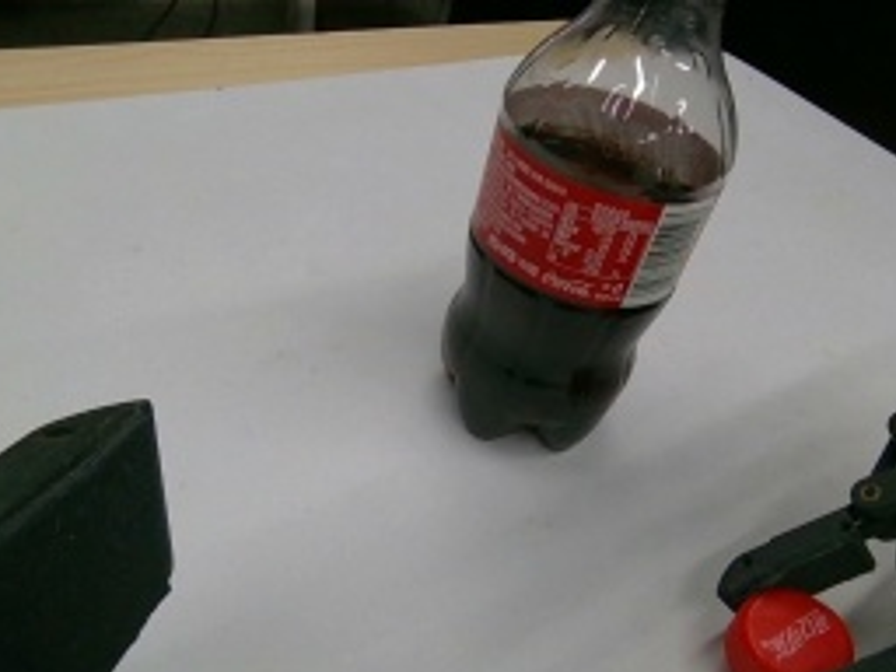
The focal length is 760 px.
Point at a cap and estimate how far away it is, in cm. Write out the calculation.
Pixel: (789, 638)
Endpoints: (727, 660), (838, 616)
Size in pixels = √((838 - 727)² + (660 - 616)²) = 119 px
Physical size ≈ 3.1 cm
Distance from the camera = focal length · physical size / size in pixels = 760 · 3.1 / 119 = 19.8 cm
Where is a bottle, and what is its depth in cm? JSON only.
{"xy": [582, 264], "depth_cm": 19.9}
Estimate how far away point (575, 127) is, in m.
0.184
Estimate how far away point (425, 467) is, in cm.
23.8
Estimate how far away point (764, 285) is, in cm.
35.9
